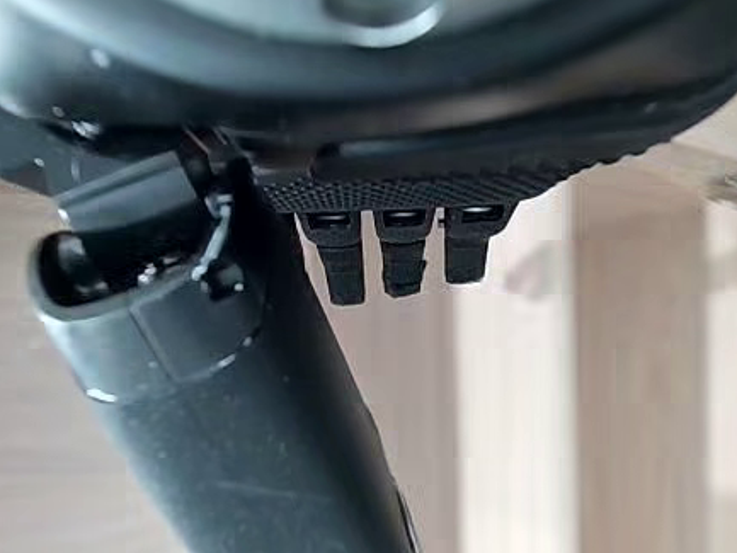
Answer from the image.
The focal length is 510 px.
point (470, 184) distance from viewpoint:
7.9 centimeters
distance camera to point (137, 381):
5.7 centimeters
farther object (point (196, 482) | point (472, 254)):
point (472, 254)
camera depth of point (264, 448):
6.3 centimeters
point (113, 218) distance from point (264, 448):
3.3 centimeters
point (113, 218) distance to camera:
6.0 centimeters
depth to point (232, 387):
5.9 centimeters
